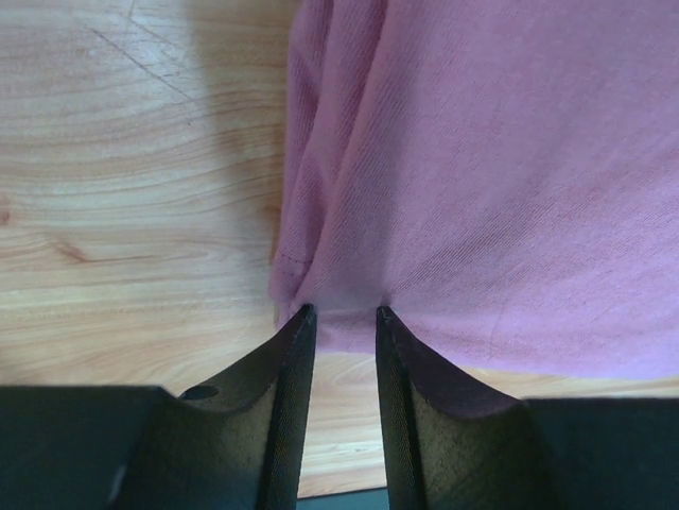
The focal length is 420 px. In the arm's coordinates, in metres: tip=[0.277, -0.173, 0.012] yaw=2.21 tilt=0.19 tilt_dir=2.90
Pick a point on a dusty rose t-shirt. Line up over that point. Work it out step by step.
Dusty rose t-shirt: at (482, 165)
Going straight down, the gripper lands at: (343, 311)
Gap right in the picture ≈ 0.037 m
Gap up in the picture ≈ 0.058 m
Picture right, in the arm's axes = (cos(yaw), sin(yaw)) = (cos(2.21), sin(2.21)) = (-0.597, 0.803)
Picture up, in the arm's axes = (-sin(yaw), cos(yaw)) = (-0.803, -0.597)
Move = gap right × picture right + gap up × picture up = 0.037 × (-0.597, 0.803) + 0.058 × (-0.803, -0.597) = (-0.069, -0.005) m
New position = tip + move = (0.277, -0.173) + (-0.069, -0.005) = (0.208, -0.178) m
Length of the move = √((-0.069)² + (-0.005)²) = 0.069 m
Lined up already (within 0.02 m)? 0.069 ≥ 0.02, so no
